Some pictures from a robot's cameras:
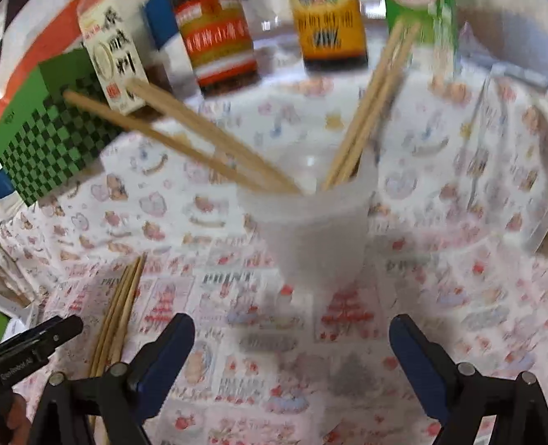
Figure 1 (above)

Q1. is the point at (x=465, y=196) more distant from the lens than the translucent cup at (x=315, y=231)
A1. yes

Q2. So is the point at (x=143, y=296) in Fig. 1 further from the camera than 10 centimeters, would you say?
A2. yes

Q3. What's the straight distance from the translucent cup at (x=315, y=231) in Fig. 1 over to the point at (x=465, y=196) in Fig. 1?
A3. 20.6 centimeters

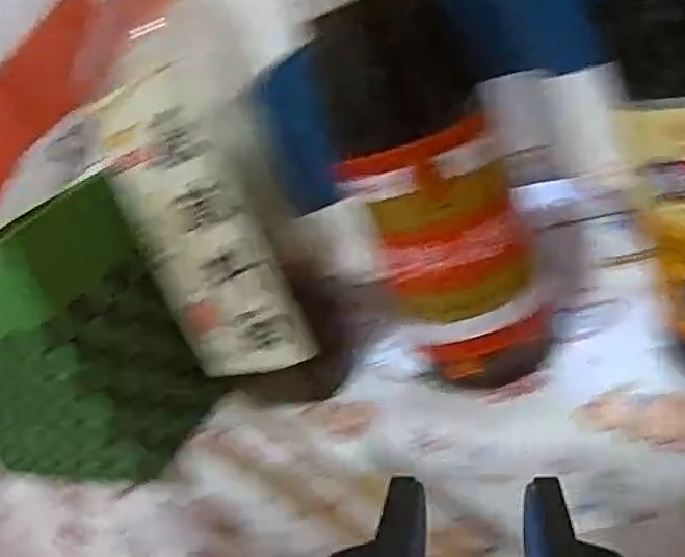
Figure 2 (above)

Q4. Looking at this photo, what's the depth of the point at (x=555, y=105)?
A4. 21.2 centimeters

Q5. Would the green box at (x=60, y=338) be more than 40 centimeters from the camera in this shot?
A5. no

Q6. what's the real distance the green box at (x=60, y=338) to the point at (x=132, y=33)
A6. 12.7 centimeters

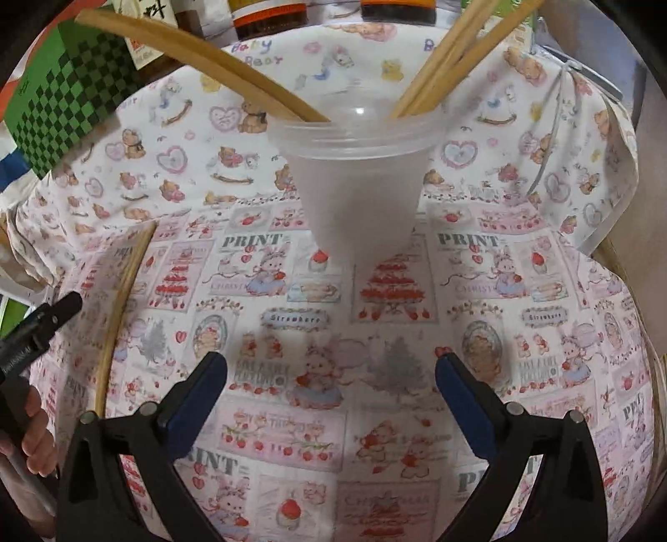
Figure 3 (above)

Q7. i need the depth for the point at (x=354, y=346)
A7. 14.2 centimeters

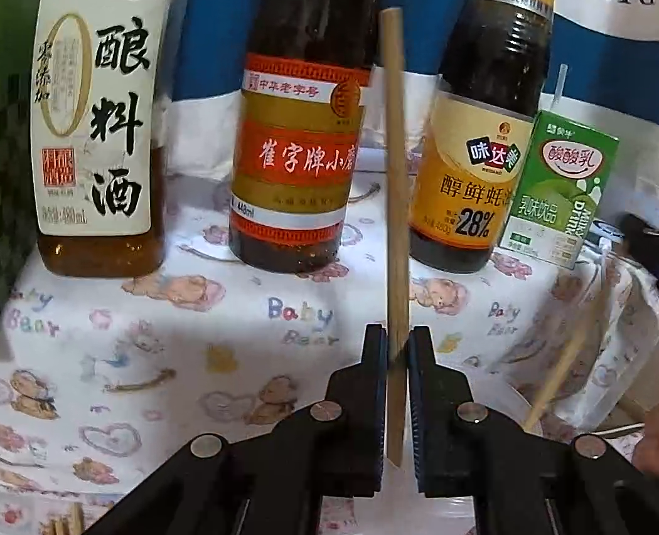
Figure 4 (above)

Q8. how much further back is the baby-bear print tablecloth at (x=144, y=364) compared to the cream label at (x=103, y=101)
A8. 3.3 centimeters

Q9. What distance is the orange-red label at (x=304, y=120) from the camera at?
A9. 15.3 centimeters

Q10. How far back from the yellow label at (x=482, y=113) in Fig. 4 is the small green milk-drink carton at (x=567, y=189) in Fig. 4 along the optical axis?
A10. 5.7 centimeters

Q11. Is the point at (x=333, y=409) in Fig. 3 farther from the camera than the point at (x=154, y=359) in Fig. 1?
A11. yes

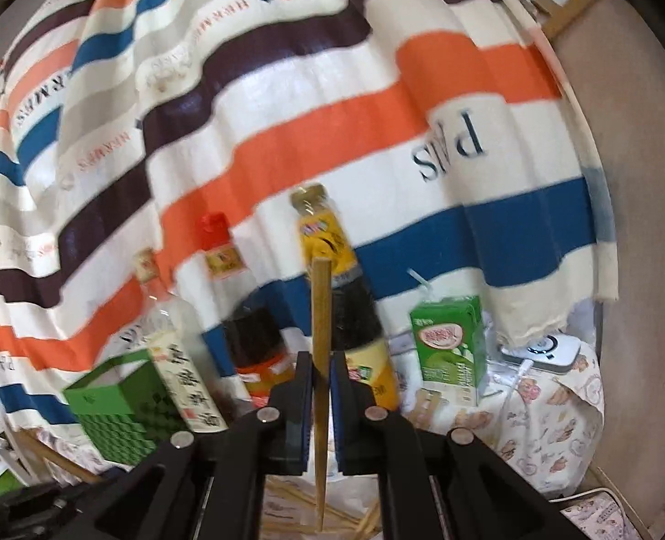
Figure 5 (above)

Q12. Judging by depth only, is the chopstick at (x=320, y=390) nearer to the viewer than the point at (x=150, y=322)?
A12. yes

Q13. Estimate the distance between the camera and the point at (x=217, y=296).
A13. 26.6 centimeters

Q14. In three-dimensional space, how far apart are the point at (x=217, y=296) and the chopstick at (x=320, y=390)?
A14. 19.3 centimeters

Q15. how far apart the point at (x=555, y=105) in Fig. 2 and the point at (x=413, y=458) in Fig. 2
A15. 14.1 centimeters

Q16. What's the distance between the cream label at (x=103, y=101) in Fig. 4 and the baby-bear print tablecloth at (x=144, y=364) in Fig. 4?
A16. 10.9 centimeters

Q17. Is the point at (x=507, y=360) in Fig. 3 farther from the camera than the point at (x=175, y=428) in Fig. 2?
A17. no

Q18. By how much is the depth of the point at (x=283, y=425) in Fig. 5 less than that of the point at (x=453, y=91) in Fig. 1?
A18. 8.1 centimeters

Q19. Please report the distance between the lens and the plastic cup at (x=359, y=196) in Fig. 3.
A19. 11.9 centimeters

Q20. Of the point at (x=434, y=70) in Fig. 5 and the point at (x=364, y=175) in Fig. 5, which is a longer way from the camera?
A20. the point at (x=364, y=175) in Fig. 5

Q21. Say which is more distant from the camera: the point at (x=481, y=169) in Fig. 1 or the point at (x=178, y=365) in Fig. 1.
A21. the point at (x=481, y=169) in Fig. 1

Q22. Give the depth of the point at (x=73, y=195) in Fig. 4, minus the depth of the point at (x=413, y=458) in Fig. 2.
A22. -9.7 centimeters

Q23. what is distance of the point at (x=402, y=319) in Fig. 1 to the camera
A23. 9.1 centimeters

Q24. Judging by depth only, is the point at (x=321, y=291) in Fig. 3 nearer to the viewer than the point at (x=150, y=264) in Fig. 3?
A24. yes

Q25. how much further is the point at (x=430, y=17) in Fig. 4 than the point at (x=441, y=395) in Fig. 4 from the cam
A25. 8.3 centimeters

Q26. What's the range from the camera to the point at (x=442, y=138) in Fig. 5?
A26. 18.2 centimeters

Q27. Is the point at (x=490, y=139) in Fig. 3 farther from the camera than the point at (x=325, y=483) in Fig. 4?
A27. yes

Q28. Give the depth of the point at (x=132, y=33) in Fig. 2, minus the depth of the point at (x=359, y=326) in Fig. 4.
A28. 5.3 centimeters

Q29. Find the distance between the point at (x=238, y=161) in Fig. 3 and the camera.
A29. 19.7 centimeters

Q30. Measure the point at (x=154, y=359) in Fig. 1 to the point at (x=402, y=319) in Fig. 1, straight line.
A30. 9.9 centimeters

